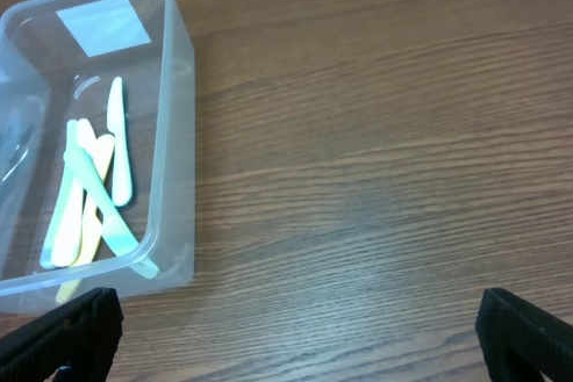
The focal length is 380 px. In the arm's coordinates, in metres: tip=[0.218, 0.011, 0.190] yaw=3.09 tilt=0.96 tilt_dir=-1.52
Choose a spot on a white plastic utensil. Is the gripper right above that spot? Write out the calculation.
White plastic utensil: at (116, 114)
Going straight down, the gripper lands at: (333, 361)
Gap right in the image ≈ -0.233 m
Gap up in the image ≈ 0.249 m
Image right, in the arm's axes = (cos(yaw), sin(yaw)) = (cos(3.09), sin(3.09)) = (-0.999, 0.052)
Image up, in the arm's axes = (-sin(yaw), cos(yaw)) = (-0.052, -0.999)
Move = gap right * image right + gap up * image up = -0.233 * (-0.999, 0.052) + 0.249 * (-0.052, -0.999) = (0.220, -0.261) m
Goal = tip + move = (0.218, 0.011) + (0.220, -0.261) = (0.438, -0.250) m
Length of the move = sqrt(0.220^2 + (-0.261)^2) = 0.341 m
Lined up (within 0.02 m)? 0.341 >= 0.02, so no
